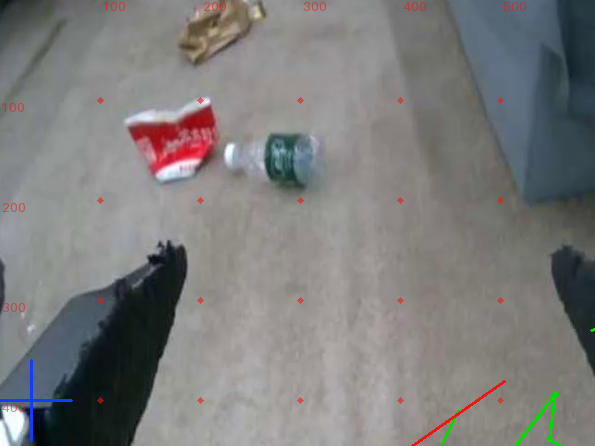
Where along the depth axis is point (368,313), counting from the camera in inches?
21.6 inches
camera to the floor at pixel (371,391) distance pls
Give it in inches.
19.1 inches
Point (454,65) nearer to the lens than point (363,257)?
nope
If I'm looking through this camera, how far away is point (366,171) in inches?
27.8 inches
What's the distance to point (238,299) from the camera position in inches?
24.3 inches
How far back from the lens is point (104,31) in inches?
52.9 inches
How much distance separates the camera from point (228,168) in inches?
31.7 inches
